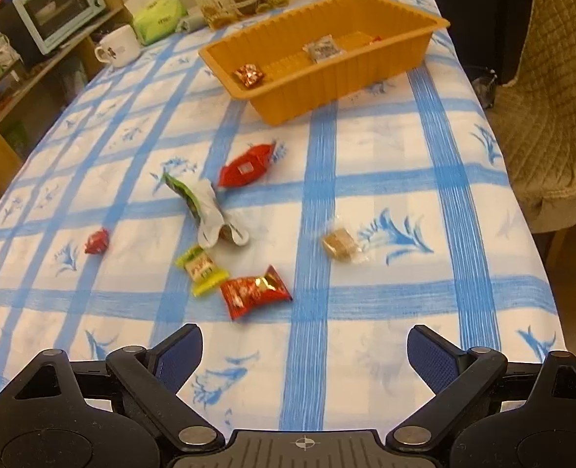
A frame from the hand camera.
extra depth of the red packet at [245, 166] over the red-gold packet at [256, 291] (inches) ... 3.2
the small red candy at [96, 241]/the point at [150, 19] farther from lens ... point at [150, 19]
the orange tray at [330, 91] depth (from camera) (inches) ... 15.6
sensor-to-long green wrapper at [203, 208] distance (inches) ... 12.5
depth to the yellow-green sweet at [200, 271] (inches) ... 11.6
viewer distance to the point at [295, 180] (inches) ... 13.7
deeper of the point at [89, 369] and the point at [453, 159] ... point at [453, 159]
